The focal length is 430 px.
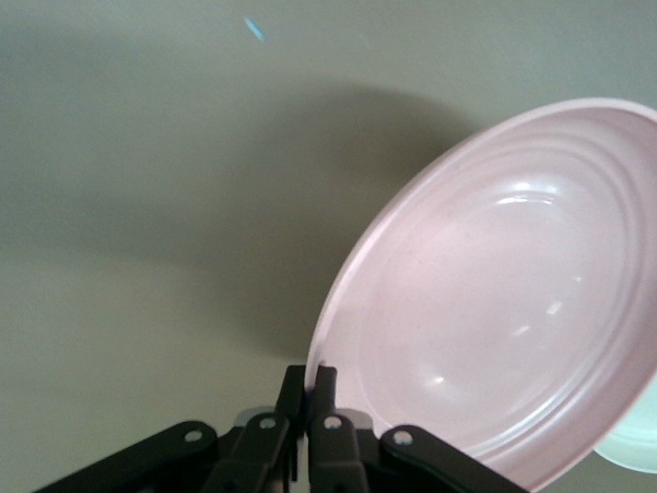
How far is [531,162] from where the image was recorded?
16.4 centimetres

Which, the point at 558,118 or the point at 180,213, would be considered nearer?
the point at 558,118

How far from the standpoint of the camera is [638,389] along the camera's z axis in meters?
0.211

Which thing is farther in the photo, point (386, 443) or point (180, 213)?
point (180, 213)

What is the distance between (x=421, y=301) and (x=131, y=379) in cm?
25.8

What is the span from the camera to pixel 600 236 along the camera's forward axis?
19.3 cm

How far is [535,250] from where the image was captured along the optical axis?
0.190 metres

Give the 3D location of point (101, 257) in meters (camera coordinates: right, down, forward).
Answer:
(-0.156, 0.007, 0.293)

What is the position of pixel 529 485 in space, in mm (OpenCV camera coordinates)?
(104, 124, 215)

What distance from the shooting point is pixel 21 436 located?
0.357 metres

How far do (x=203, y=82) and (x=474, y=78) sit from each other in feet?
0.524

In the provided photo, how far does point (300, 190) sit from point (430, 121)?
9.2 centimetres

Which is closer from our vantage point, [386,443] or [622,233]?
[386,443]

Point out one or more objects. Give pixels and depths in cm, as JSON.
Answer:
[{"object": "beige plate", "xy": [497, 274], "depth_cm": 19.0}, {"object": "pink plate", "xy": [507, 307], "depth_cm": 19.9}]

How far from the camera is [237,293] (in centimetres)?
30.4

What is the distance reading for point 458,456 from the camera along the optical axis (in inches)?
4.12

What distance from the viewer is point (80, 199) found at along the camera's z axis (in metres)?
0.277

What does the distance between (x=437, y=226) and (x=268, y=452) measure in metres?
0.105
